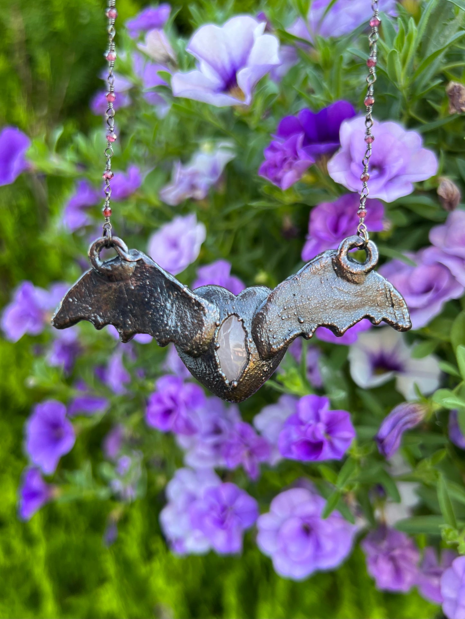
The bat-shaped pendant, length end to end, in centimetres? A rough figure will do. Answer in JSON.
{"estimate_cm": 8}
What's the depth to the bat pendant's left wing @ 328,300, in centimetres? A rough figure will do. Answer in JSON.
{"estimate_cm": 16}
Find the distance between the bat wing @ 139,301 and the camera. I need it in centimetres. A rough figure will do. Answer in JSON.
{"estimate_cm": 16}
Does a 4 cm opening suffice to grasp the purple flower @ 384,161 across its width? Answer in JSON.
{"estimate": true}
